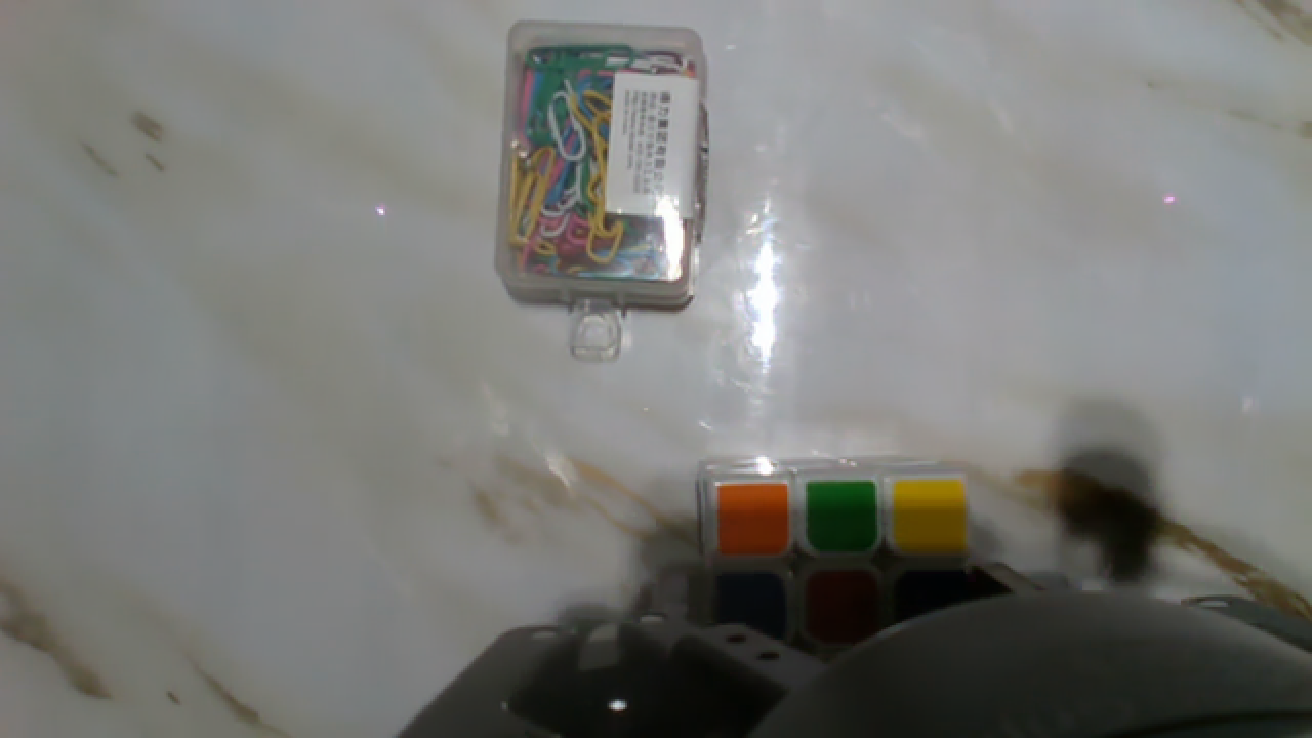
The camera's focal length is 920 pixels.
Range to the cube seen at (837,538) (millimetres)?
Looking through the camera, the cube seen at (837,538) is about 179 mm away.
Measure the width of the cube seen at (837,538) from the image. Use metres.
The physical width of the cube seen at (837,538) comes out to 0.013 m.
